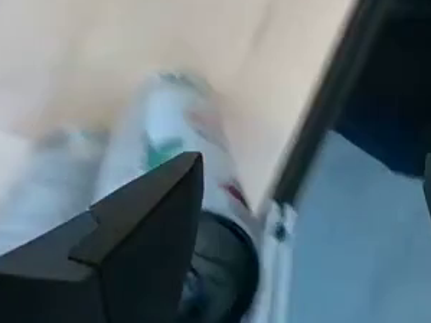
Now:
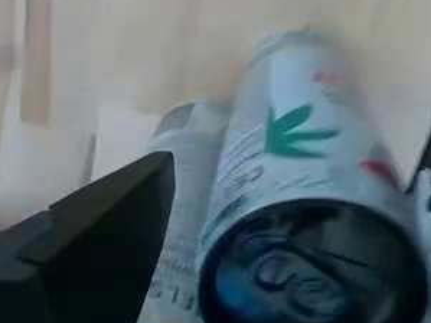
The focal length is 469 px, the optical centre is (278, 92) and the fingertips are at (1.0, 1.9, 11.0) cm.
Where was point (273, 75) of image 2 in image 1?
[151, 112]
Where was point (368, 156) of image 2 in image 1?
[227, 181]
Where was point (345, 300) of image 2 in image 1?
[196, 282]
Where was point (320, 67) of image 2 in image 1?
[192, 107]
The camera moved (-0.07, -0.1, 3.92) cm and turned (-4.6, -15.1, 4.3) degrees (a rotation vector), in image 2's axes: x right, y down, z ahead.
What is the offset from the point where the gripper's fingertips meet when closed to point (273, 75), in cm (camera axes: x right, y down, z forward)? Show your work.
In image 1: (151, 112)
Lens distortion: small
Corrected for the turn = (151, 112) rotated by (4.6, 15.1, -4.3) degrees = (278, 79)
Parallax in x = 278 - 273 = 5 px, too small to triangulate
Depth by eye ≈ 17.2 cm
Right of the camera = (x - centre x) · depth / focal length = (273 - 278) · 17.2 / 469 = -0.2 cm
Down from the camera = (y - centre y) · depth / focal length = (75 - 92) · 17.2 / 469 = -0.6 cm
From the fingertips = (right, down, depth) - fingertips = (-0.2, -0.6, 17.2) - (1.0, 1.9, 11.0) = (-1.2, -2.5, 6.2) cm
Would closing now pinch that exact spot? no
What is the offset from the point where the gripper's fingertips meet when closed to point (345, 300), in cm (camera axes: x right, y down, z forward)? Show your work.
In image 1: (196, 282)
Lens distortion: small
Corrected for the turn = (196, 282) rotated by (4.6, 15.1, -4.3) degrees = (334, 239)
Parallax in y = 239 - 300 = -61 px
Pixels from centre = 239 - 92 = 147 px
Depth = (focal length · move down - pixels from centre · move ahead) / parallax = (469 · (-0.1) - 147 · 3.92) / (-61) = (-46.9 - 576.24) / (-61) = -623.14 / (-61) = 10.2 cm
Right of the camera = (x - centre x) · depth / focal length = (345 - 278) · 10.2 / 469 = 1.5 cm
Down from the camera = (y - centre y) · depth / focal length = (300 - 92) · 10.2 / 469 = 4.5 cm
From the fingertips = (right, down, depth) - fingertips = (1.5, 4.5, 10.2) - (1.0, 1.9, 11.0) = (0.5, 2.6, -0.8) cm
Would closing now pinch that exact spot? no
